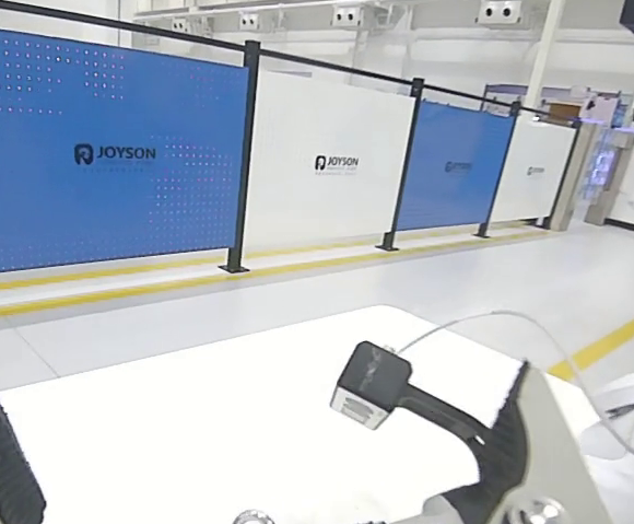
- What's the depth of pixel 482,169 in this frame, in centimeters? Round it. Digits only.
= 465
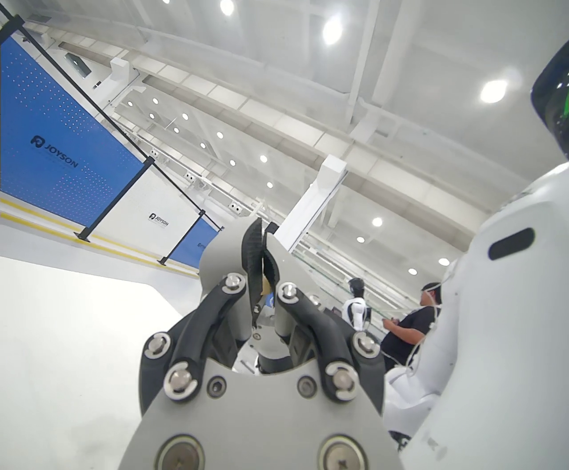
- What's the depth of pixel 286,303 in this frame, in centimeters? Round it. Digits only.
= 10
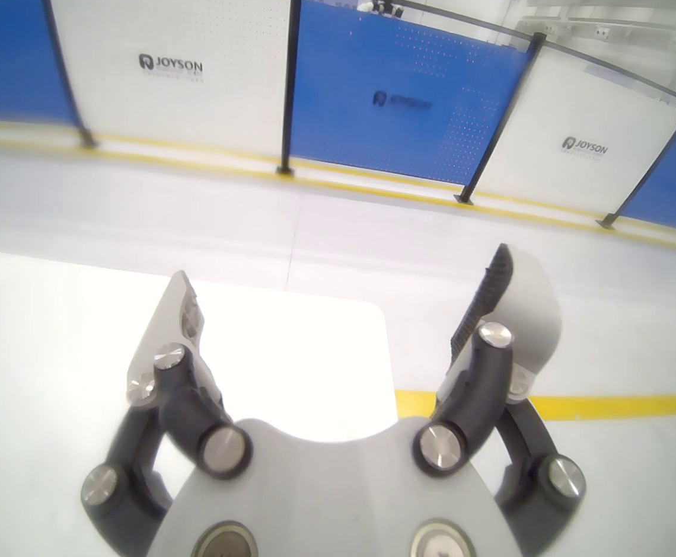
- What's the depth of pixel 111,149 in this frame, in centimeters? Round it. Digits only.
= 187
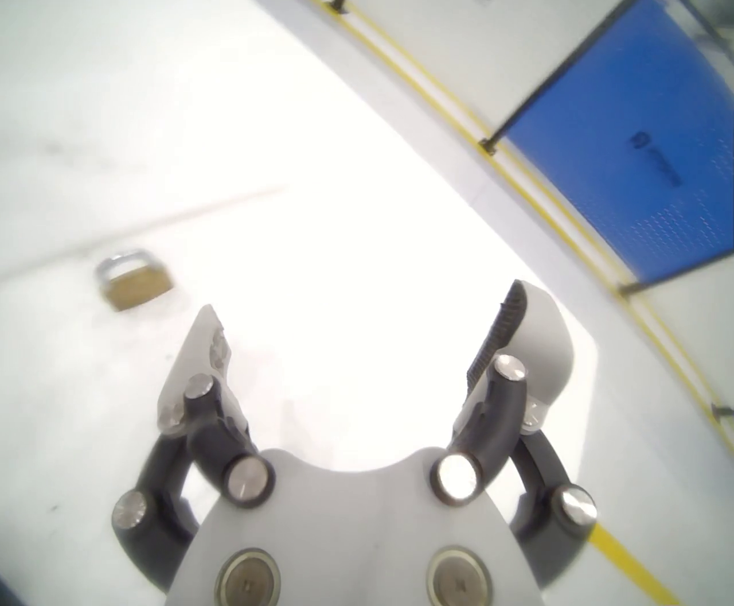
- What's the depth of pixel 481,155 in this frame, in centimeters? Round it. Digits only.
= 175
